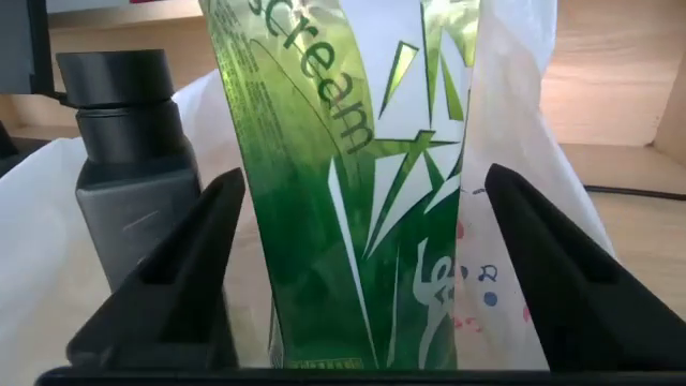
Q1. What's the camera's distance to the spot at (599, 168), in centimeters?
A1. 38.5

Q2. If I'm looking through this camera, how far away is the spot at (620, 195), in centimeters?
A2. 32.2

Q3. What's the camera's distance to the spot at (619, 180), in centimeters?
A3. 35.1

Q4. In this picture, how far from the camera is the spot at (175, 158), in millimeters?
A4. 120

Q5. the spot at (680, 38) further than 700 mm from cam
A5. no

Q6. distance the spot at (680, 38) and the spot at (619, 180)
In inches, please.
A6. 5.5

